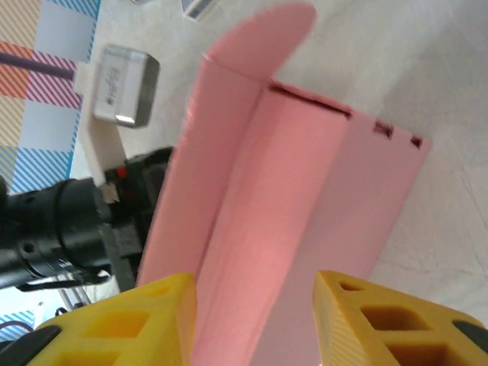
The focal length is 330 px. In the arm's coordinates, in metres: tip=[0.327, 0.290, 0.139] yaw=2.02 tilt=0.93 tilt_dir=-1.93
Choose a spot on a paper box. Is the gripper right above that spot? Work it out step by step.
Paper box: pixel (288, 183)
Going straight down, the gripper lands at: (408, 253)
Error right in the image: about -0.005 m
Error up in the image: about 0.033 m
Image right, in the arm's axes = (cos(yaw), sin(yaw)) = (cos(2.02), sin(2.02)) = (-0.434, 0.901)
Image up, in the arm's axes = (-sin(yaw), cos(yaw)) = (-0.901, -0.434)
Move = error right * image right + error up * image up = -0.005 * (-0.434, 0.901) + 0.033 * (-0.901, -0.434) = (-0.028, -0.019) m
New position = tip + move = (0.327, 0.290) + (-0.028, -0.019) = (0.299, 0.271) m
Length of the move = sqrt((-0.028)^2 + (-0.019)^2) = 0.034 m
Lined up (within 0.02 m)? 0.034 >= 0.02, so no
